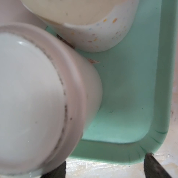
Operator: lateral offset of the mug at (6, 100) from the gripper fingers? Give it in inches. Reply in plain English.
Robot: The left-right offset of the mug at (6, 100) with respect to the end effector is 2.0 inches left.
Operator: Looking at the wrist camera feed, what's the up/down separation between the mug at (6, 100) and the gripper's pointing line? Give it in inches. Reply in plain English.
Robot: Looking through the wrist camera, the vertical separation between the gripper's forward line and the mug at (6, 100) is 2.2 inches up.
